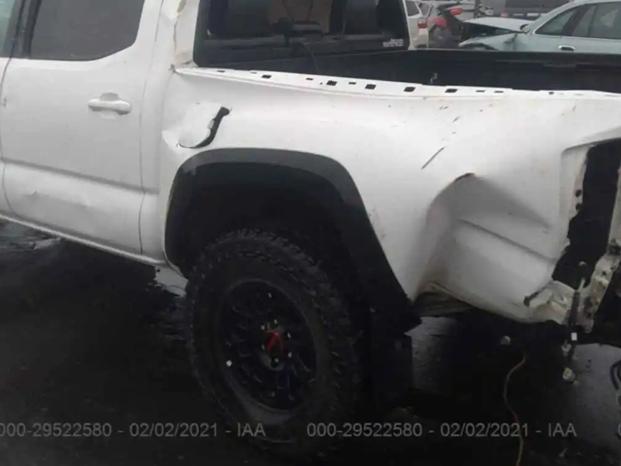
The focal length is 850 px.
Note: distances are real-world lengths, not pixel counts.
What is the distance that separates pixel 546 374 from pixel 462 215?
1781 mm

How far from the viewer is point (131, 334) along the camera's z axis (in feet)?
14.6

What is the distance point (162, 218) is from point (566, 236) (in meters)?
1.65

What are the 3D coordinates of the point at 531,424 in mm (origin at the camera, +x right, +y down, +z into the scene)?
(948, 820, 3676)

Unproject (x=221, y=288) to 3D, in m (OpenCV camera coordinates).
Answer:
(-0.35, 0.21, 3.27)

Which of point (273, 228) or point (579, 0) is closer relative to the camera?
point (273, 228)

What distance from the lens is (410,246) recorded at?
2.67m

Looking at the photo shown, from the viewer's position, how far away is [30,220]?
4.14 metres

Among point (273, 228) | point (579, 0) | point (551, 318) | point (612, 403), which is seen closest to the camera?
point (551, 318)

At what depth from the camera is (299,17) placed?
4100mm

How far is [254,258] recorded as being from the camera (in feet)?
10.2

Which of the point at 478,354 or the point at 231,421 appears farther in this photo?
the point at 478,354

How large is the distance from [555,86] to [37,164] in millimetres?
2526

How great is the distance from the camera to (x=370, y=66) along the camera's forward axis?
14.3ft

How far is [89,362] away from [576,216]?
2527 mm

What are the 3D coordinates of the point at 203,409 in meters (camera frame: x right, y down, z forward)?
(-0.47, 0.77, 3.72)

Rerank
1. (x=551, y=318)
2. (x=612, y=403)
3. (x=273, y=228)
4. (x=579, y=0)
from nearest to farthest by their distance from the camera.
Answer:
1. (x=551, y=318)
2. (x=273, y=228)
3. (x=612, y=403)
4. (x=579, y=0)

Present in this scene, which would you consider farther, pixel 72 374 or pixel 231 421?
pixel 72 374

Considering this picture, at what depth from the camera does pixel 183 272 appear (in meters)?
3.56

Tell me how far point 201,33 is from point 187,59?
126mm

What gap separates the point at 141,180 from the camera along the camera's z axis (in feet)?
11.6

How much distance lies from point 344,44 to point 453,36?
9.51m

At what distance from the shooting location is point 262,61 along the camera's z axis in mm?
3751
